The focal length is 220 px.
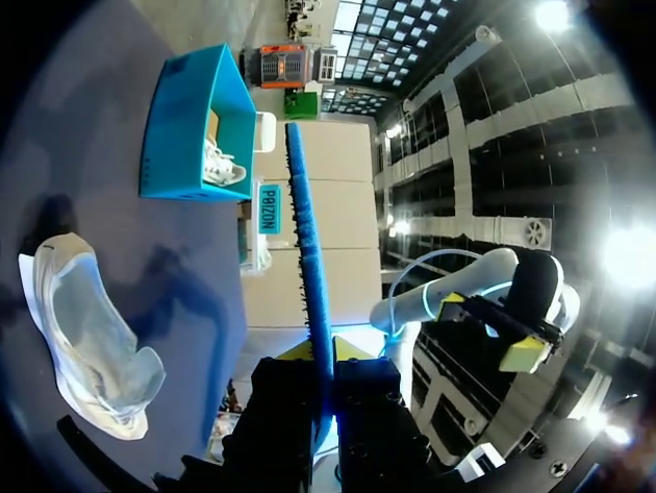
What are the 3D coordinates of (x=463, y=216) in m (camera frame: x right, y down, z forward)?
(3.285, -0.751, 4.574)

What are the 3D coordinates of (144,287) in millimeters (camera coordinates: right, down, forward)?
(-336, 71, 293)

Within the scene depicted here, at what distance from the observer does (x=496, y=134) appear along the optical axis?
3.32 m

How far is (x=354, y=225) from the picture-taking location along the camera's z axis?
2400 millimetres

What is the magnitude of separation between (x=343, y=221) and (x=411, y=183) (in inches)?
199.51

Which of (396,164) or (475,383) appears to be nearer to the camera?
(475,383)

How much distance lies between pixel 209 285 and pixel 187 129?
49.2 cm

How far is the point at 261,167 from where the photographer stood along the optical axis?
7.633 ft

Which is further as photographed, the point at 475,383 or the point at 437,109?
the point at 437,109

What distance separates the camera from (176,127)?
0.27 m

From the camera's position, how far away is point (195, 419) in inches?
13.74

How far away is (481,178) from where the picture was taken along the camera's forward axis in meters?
3.99

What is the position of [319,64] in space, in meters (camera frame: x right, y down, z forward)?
(-0.137, -2.832, 2.547)

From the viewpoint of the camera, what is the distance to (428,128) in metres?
5.46

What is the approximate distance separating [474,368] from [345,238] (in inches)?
189.90

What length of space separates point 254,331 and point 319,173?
1.89 metres

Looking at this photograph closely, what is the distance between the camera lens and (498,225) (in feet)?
12.03

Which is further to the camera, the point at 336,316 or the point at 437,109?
the point at 437,109

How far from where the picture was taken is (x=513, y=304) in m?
0.18

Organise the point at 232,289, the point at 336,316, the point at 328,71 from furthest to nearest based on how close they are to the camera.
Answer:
1. the point at 328,71
2. the point at 336,316
3. the point at 232,289

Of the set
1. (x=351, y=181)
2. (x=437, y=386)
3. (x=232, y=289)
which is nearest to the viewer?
(x=232, y=289)

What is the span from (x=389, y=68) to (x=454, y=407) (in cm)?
1044.6

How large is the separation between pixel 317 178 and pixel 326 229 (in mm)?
600
